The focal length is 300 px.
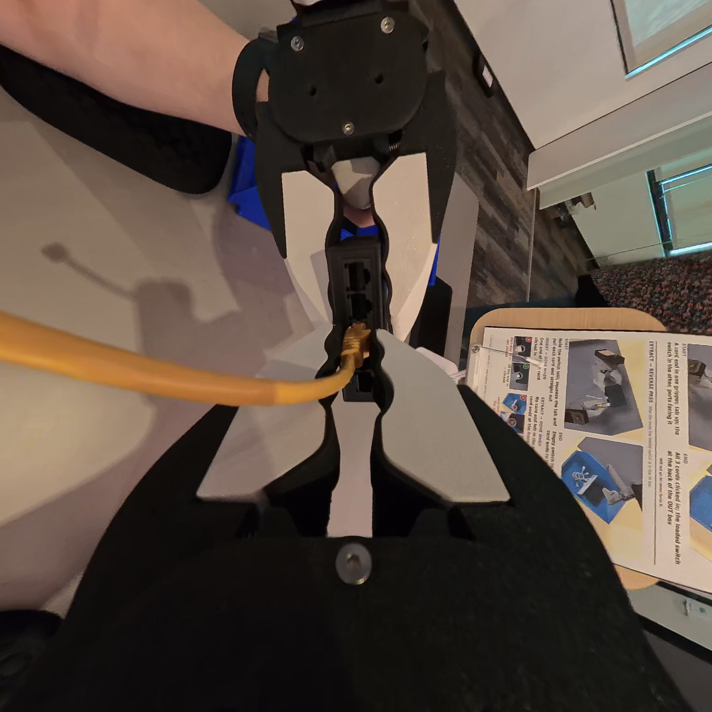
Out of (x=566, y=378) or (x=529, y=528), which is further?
(x=566, y=378)

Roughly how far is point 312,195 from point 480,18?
310.1 centimetres

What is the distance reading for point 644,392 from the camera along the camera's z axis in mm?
373

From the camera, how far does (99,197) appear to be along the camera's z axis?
0.289 metres

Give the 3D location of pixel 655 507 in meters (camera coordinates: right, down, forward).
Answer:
(0.346, 0.175, 0.345)

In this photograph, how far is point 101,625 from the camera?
0.045 metres

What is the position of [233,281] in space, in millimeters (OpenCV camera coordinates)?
(-151, -92, 368)

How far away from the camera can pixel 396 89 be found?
0.433 feet

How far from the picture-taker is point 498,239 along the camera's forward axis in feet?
8.153

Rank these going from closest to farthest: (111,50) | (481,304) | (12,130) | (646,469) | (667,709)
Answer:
(667,709) < (111,50) < (12,130) < (646,469) < (481,304)

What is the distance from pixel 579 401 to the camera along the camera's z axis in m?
0.401

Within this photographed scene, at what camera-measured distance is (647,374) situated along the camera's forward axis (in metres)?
0.376

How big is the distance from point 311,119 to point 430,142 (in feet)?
0.184

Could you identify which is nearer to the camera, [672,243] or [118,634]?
[118,634]

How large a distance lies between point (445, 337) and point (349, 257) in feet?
1.834

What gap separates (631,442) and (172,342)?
0.553 metres

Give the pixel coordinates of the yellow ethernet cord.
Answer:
(173, 375)

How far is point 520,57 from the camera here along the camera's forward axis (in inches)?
88.67
